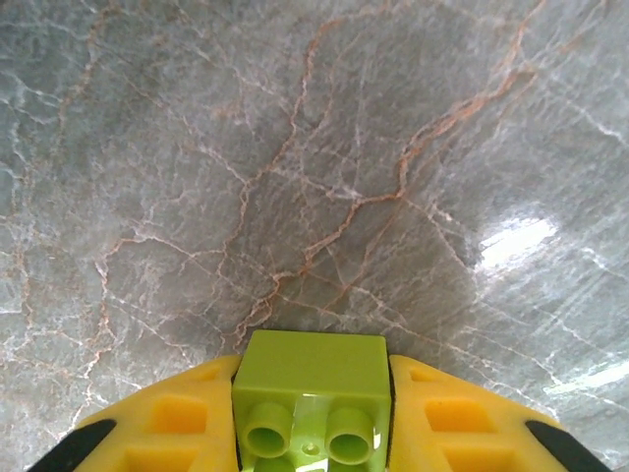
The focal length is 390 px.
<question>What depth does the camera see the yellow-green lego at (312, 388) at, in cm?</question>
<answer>Approximately 7.4 cm.</answer>
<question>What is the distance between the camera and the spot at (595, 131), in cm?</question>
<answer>Approximately 6.8 cm.</answer>
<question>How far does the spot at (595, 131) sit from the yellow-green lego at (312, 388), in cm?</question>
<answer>Approximately 7.0 cm.</answer>
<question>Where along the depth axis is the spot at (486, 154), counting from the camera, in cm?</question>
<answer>Approximately 7.2 cm.</answer>
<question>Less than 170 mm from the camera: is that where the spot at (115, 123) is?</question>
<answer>Yes.</answer>
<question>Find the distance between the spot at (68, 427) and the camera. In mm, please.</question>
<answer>Approximately 117 mm.</answer>
